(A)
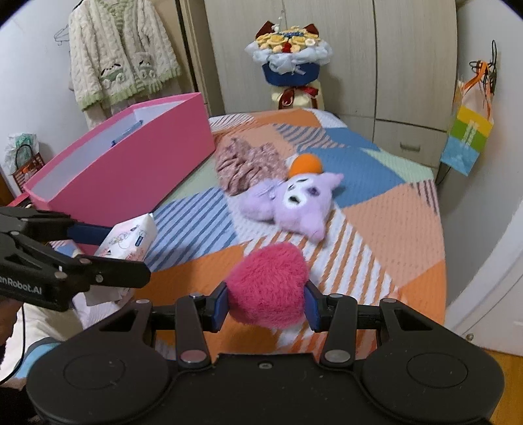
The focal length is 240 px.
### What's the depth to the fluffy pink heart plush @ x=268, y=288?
127 millimeters

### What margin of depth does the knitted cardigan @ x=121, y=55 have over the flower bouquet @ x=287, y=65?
128 millimeters

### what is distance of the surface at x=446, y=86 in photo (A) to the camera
636 millimeters

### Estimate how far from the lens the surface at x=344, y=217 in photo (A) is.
266 millimeters

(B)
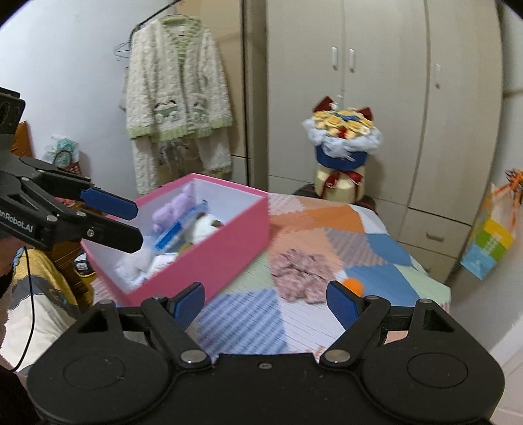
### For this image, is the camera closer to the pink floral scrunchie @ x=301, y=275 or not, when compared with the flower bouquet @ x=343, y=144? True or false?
true

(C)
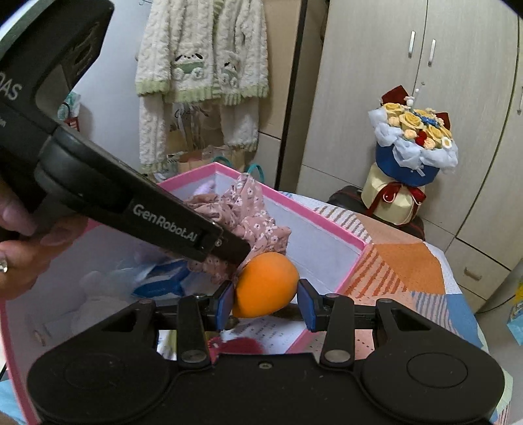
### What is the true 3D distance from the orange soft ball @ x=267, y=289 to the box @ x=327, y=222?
110 millimeters

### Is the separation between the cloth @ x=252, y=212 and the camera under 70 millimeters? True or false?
false

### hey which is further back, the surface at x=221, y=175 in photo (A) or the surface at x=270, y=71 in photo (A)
the surface at x=270, y=71 in photo (A)

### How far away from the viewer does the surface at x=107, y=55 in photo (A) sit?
694 millimeters

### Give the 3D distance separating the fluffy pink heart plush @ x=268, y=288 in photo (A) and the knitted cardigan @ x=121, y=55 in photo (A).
1216 millimeters

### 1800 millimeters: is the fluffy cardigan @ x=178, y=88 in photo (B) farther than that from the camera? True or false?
false

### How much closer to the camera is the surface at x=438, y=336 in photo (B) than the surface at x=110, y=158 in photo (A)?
174 millimeters

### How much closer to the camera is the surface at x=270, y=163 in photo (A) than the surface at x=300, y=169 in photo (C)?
700 millimeters

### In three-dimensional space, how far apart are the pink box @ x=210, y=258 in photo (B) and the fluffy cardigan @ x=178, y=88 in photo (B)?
989 millimeters

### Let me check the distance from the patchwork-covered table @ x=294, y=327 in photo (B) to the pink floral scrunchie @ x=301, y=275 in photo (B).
83 millimeters

